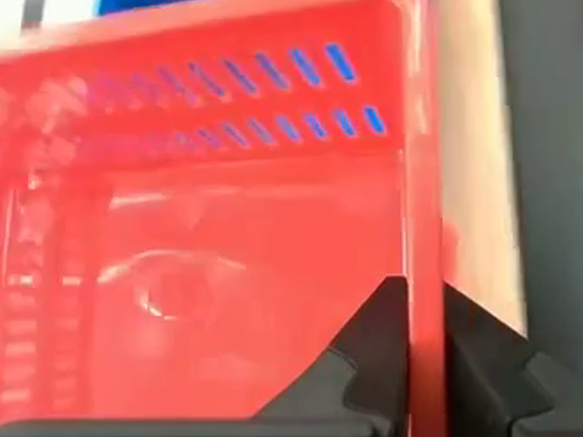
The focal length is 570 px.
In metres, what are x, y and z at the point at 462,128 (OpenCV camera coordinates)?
(0.092, -0.048, 0.294)

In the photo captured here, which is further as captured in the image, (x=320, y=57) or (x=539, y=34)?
(x=539, y=34)

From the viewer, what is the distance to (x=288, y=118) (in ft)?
0.489

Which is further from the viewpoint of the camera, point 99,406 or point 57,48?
point 99,406

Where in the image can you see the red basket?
[410, 257]

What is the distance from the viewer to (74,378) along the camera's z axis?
0.191m

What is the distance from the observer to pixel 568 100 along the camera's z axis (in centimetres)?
31.2

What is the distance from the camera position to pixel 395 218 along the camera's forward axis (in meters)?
0.159

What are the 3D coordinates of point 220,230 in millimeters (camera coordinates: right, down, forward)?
(-21, 4, 179)

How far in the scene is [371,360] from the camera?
0.233 feet

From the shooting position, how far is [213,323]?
0.576 feet

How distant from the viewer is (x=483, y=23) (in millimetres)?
299

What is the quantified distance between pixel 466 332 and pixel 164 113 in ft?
0.339

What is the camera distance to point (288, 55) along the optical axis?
0.120 metres

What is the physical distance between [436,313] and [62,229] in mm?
156

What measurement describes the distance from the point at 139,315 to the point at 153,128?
61 mm

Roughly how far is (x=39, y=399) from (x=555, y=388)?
177 millimetres

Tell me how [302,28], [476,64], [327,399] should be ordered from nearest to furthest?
[327,399]
[302,28]
[476,64]
